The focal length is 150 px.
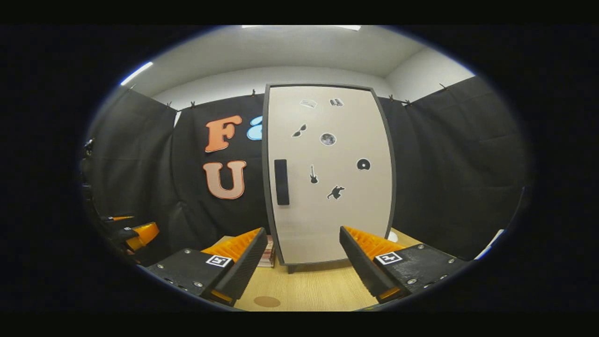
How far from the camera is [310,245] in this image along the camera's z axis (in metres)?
0.426

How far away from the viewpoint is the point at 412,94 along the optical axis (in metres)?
1.460

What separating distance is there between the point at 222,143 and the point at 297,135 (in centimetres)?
75.6

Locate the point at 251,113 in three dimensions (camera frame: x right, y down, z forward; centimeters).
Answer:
(-36.4, -49.8, 98.7)

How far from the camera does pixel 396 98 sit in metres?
1.798

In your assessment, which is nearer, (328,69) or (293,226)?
(293,226)

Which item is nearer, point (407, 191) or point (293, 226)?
point (293, 226)

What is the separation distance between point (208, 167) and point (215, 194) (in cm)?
22.4

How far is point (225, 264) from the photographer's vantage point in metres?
0.064

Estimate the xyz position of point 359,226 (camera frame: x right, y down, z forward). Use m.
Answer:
(0.189, 0.195, 0.418)

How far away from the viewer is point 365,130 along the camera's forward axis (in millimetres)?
425

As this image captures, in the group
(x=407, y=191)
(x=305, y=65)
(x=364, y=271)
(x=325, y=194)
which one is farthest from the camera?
(x=305, y=65)

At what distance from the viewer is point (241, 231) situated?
96.3cm

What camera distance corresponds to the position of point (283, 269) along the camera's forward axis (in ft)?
1.787

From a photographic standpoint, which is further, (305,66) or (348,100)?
(305,66)

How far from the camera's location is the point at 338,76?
183.6 centimetres

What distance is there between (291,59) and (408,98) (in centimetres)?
191.0

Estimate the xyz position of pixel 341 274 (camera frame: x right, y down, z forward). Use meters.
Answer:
(0.176, 0.495, 0.476)

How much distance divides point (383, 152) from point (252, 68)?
2.417 m

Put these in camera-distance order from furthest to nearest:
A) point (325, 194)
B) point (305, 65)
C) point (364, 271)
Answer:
point (305, 65), point (325, 194), point (364, 271)

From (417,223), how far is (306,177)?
1.199 m

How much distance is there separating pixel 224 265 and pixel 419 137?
1442 millimetres

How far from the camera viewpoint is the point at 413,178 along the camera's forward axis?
0.946 meters
